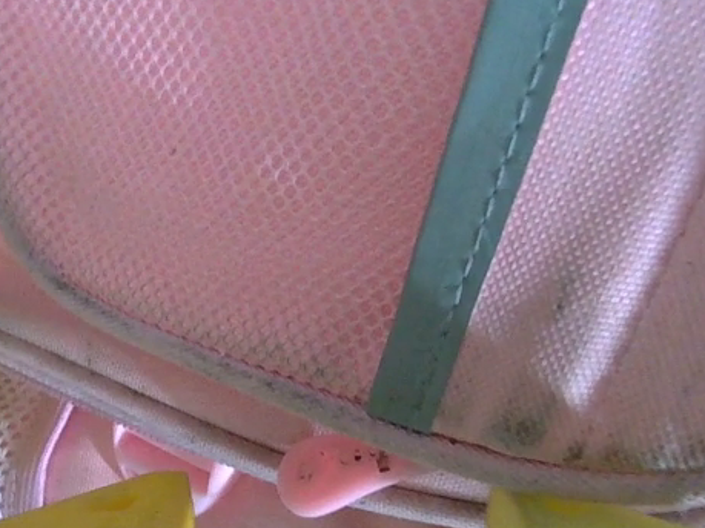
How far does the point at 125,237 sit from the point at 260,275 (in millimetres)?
25

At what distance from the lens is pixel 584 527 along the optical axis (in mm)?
74

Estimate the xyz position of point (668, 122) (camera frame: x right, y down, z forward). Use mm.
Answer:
(41, -19, 81)

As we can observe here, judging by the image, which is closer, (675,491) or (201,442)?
(675,491)

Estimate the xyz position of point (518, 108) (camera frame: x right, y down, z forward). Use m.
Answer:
(0.019, -0.018, 0.069)

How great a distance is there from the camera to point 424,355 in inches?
3.14

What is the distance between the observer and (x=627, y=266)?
3.33 inches

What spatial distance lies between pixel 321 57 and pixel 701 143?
5.2cm

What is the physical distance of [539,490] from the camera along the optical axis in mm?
81

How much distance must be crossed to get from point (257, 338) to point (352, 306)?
0.017 m

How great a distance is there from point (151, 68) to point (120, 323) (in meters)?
0.042

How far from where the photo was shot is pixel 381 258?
3.45 inches

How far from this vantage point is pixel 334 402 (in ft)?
0.291

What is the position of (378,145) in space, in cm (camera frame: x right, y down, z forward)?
(0.4, -1.7, 8.6)

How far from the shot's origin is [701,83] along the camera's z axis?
3.12 inches

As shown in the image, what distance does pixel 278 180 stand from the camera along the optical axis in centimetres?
9.0

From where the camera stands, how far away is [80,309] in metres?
0.103

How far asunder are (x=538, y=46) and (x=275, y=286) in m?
0.049

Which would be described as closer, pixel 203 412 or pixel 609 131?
pixel 609 131
